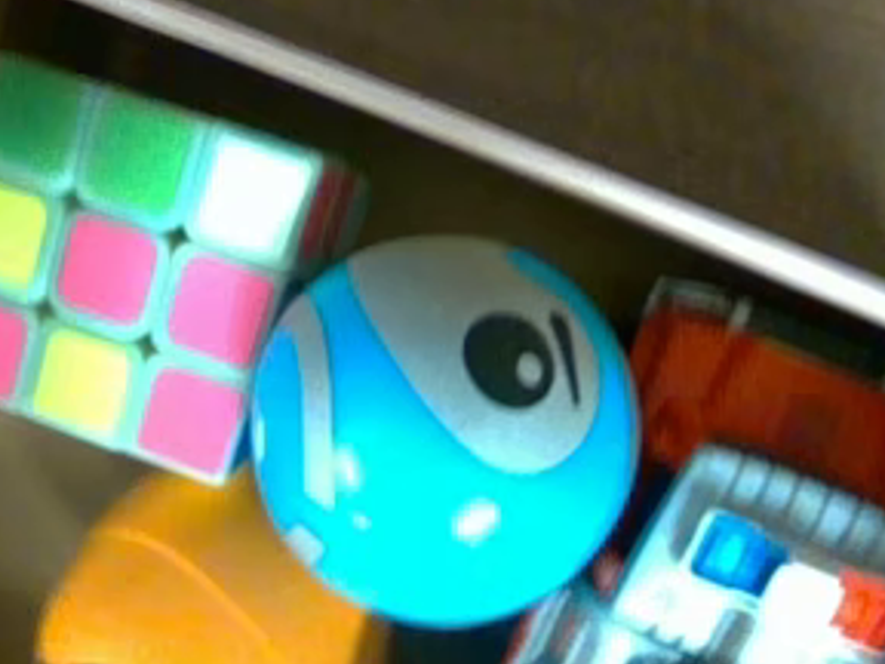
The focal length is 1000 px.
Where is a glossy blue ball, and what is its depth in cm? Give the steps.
Location: (444, 422)
Endpoints: (444, 238), (444, 625)
Size in pixels = 625 - 238 = 387 px
Physical size ~ 5.6 cm
Depth = focal length * physical size / size in pixels = 1000 * 5.6 / 387 = 14.5 cm
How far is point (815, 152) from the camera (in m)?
0.194
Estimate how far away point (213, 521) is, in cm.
16.9
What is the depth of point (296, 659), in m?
0.162
